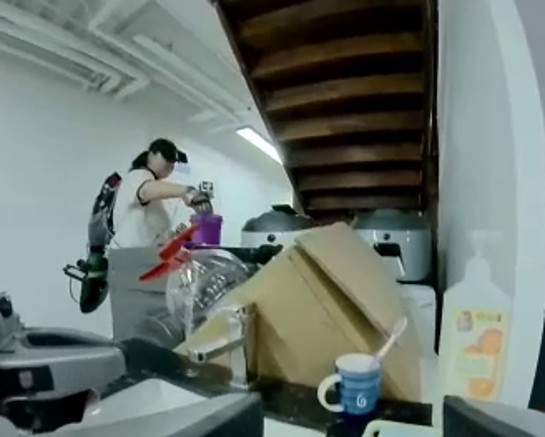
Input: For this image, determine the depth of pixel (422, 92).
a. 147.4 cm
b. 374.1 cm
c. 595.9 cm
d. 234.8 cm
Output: a
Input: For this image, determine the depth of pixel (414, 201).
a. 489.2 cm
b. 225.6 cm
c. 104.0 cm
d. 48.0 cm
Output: b
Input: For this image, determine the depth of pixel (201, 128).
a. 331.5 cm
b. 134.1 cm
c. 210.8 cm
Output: a
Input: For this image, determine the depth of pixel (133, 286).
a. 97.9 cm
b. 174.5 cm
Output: a
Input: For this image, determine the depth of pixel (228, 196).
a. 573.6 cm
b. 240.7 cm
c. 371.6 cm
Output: c
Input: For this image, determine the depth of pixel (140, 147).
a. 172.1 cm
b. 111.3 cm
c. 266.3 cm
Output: c
